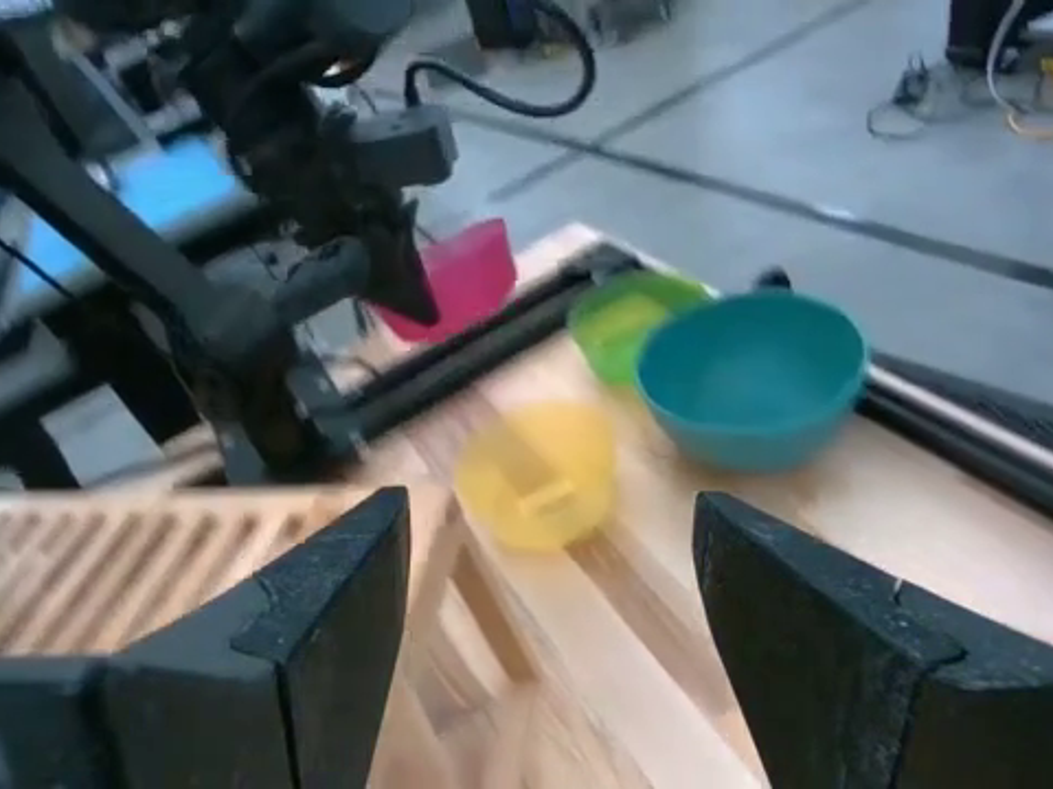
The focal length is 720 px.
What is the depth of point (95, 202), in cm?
52.1
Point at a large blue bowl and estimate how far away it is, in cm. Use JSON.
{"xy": [751, 369], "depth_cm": 54.7}
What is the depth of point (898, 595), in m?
0.07
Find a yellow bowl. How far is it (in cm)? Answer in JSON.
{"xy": [536, 470], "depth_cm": 57.2}
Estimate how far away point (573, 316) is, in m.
0.67
